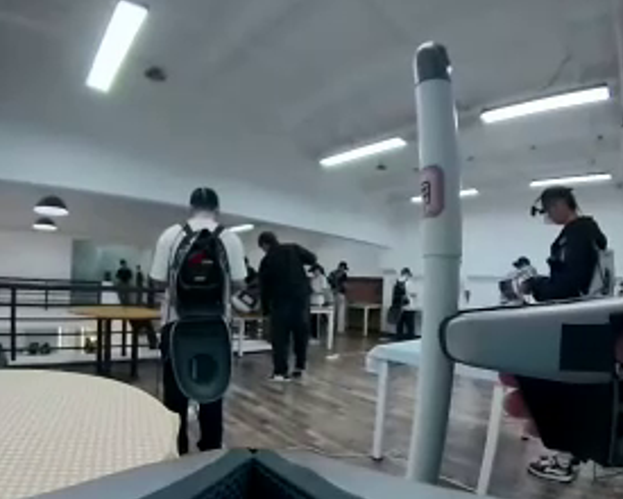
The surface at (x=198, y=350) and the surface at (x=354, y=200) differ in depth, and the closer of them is the surface at (x=198, y=350).
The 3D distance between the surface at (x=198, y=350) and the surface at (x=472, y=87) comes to 4.47 metres.
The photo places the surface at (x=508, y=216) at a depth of 6.34 metres.
